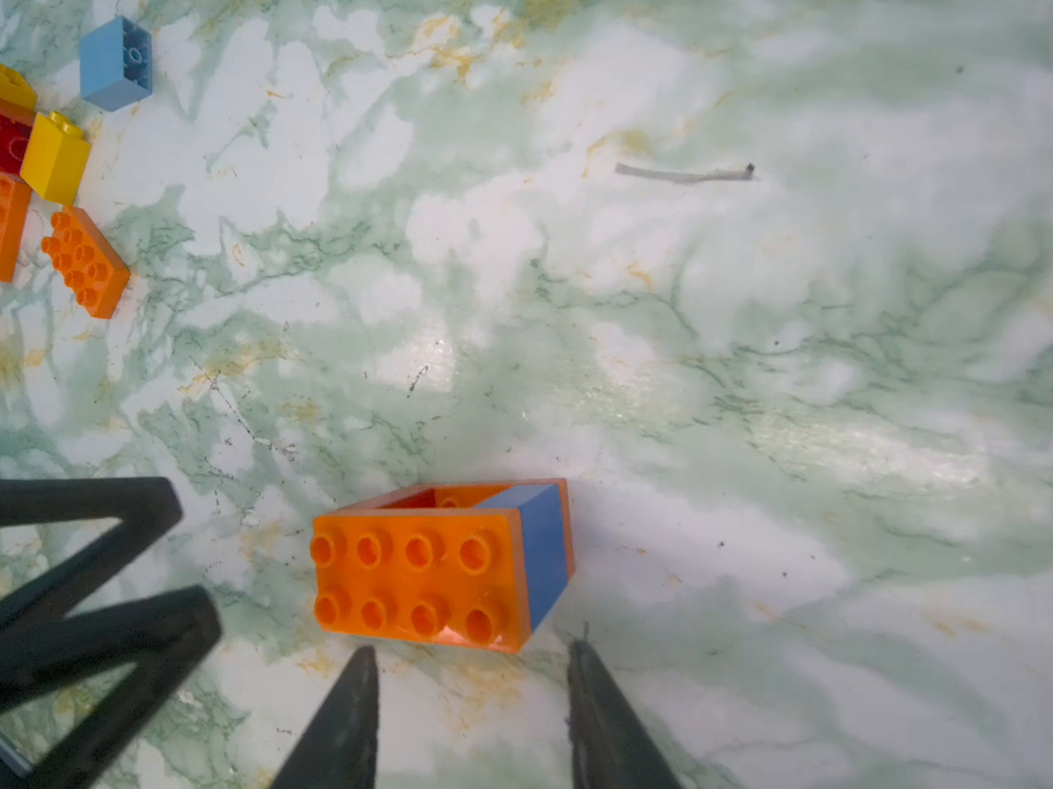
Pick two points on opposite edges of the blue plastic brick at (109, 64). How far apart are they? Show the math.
Physical size: about 3.6 cm
Edges: (80, 64), (151, 64)
Size in the image = 151 - 80 = 71 px
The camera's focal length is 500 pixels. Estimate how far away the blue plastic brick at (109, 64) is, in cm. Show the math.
Distance from the camera = focal length * physical size / size in the image = 500 * 3.6 / 71 = 25.4 cm
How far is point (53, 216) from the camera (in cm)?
29.9
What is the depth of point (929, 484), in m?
0.133
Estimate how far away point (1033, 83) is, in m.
0.126
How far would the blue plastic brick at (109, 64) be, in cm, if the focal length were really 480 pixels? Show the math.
Distance from the camera = focal length * physical size / size in the image = 480 * 3.6 / 71 = 24.3 cm
